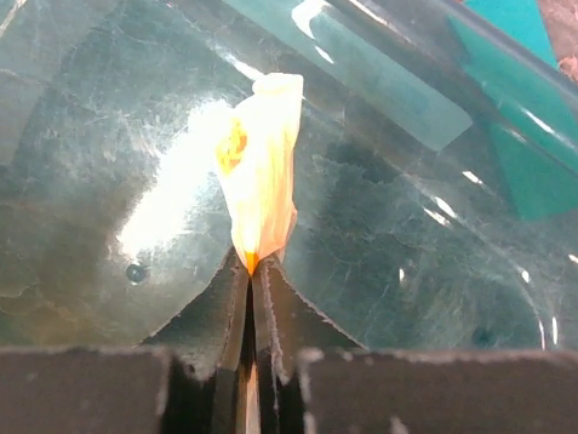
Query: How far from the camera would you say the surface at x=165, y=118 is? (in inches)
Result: 8.0 inches.
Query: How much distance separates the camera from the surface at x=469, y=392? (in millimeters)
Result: Its depth is about 33 millimeters.
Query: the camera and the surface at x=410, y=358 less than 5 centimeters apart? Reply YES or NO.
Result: YES
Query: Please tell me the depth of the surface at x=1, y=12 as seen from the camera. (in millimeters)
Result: Looks like 209 millimeters.
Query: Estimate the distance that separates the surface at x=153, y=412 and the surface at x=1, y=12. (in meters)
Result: 0.232 meters or so.
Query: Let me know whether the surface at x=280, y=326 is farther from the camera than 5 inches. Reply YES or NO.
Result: NO
